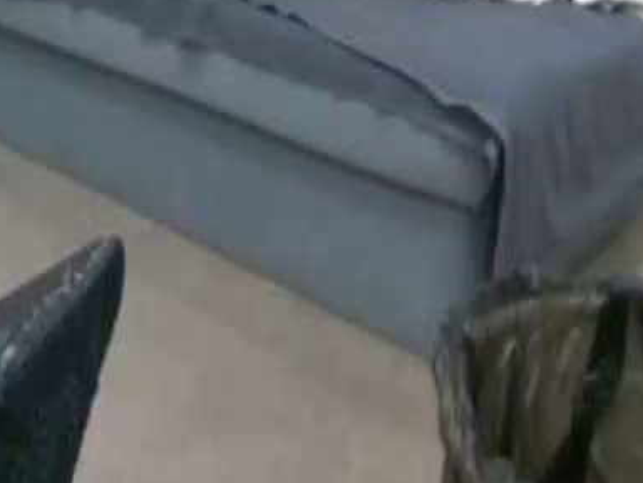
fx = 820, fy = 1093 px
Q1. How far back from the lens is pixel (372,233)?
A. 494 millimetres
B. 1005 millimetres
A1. B.

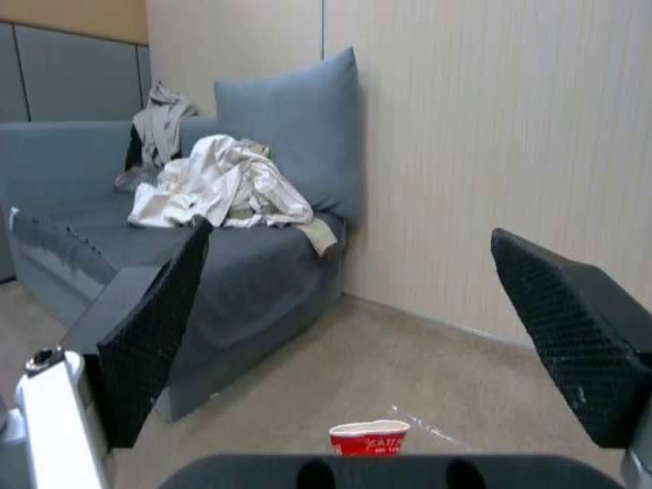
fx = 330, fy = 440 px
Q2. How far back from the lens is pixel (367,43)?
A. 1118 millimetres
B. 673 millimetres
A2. A.

